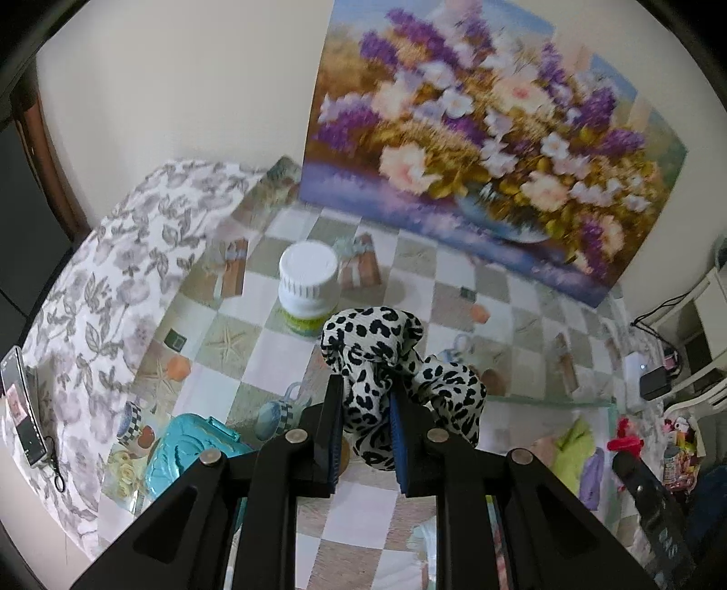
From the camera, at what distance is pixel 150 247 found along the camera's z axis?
13.12 inches

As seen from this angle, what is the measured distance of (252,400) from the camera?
0.857 ft

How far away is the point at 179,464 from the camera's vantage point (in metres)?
0.143

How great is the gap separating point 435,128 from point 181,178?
0.475 m

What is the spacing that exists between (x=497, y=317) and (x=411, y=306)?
0.422 feet

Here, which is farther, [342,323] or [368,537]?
[368,537]

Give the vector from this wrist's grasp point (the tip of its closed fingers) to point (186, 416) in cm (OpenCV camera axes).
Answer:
(-13.0, 4.3, 3.6)

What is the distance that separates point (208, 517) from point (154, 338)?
288 millimetres

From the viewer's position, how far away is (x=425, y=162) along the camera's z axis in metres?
0.337

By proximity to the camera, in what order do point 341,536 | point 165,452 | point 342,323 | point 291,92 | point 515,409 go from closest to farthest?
point 342,323 → point 165,452 → point 341,536 → point 515,409 → point 291,92

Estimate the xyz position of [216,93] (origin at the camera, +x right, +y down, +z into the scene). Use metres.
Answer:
(-0.275, -0.412, 0.349)

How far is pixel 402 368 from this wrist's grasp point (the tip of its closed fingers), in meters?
0.025

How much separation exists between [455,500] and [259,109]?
55.7 centimetres

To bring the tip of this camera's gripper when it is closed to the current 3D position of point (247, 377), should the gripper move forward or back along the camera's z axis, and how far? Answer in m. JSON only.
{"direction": "forward", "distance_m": 0.142}

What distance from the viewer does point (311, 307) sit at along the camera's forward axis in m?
0.245

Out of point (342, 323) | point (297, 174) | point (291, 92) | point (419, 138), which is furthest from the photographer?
point (297, 174)

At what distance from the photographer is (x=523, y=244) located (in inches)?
15.02

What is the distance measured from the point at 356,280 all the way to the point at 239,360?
174mm

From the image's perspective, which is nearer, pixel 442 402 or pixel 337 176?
pixel 442 402

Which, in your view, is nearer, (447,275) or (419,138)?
(419,138)

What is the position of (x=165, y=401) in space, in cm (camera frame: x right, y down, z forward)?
(-21.3, 9.8, 23.6)

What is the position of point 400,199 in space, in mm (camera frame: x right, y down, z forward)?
(56, -164, 384)

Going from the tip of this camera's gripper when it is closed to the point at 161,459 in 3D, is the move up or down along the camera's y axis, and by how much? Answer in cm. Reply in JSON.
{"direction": "down", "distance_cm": 7.2}

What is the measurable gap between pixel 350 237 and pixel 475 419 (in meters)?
0.328

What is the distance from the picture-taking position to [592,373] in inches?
13.18

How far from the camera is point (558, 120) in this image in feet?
0.774

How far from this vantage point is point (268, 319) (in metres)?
0.309
